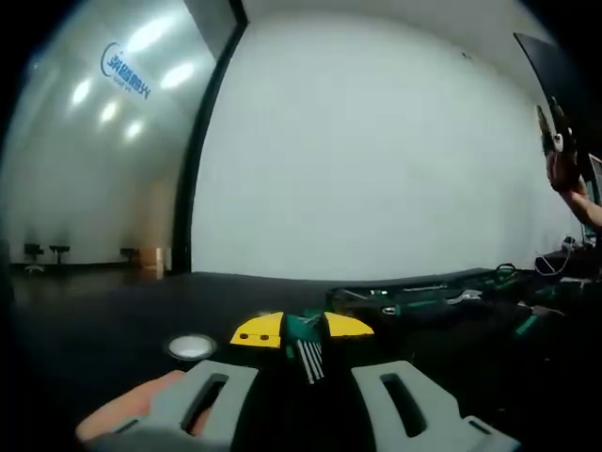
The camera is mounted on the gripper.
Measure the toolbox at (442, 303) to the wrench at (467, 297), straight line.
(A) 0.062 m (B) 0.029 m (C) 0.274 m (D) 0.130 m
A

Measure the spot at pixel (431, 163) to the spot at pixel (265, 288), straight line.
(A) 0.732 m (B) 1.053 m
A

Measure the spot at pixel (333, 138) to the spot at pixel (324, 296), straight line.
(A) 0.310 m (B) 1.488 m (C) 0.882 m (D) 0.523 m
D

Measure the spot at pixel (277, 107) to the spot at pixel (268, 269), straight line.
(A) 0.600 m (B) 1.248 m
A

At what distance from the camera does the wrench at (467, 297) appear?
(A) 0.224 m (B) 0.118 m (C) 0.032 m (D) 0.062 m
A

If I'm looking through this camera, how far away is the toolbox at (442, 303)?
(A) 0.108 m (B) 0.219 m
B

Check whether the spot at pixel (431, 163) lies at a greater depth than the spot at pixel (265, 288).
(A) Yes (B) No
A

